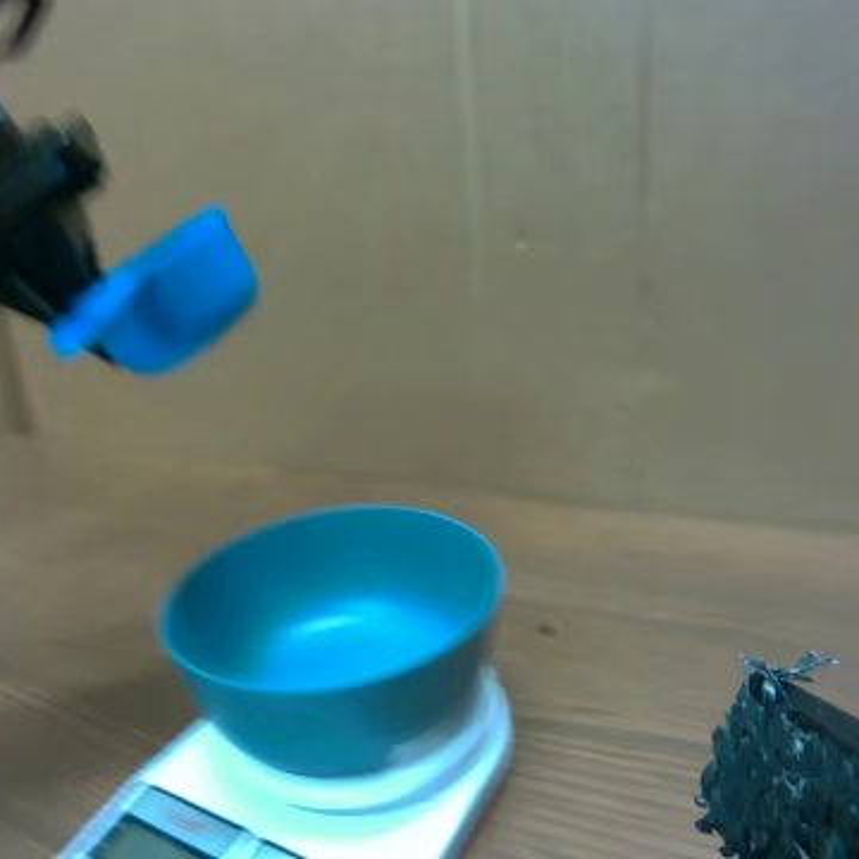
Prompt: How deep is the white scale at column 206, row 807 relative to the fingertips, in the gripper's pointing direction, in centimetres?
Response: About 18cm.

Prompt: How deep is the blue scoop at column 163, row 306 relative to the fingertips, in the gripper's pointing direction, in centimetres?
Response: About 26cm.

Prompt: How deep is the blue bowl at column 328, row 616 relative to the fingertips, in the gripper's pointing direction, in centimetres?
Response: About 29cm.

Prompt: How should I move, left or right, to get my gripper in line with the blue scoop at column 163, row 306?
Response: Left.

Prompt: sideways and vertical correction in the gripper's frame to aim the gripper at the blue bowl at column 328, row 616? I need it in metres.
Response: Left by 0.02m and down by 0.22m.

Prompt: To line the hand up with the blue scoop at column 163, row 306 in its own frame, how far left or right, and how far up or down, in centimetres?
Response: Left by 9cm and down by 2cm.

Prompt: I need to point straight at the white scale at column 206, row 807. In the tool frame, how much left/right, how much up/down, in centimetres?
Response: Left by 7cm and down by 24cm.

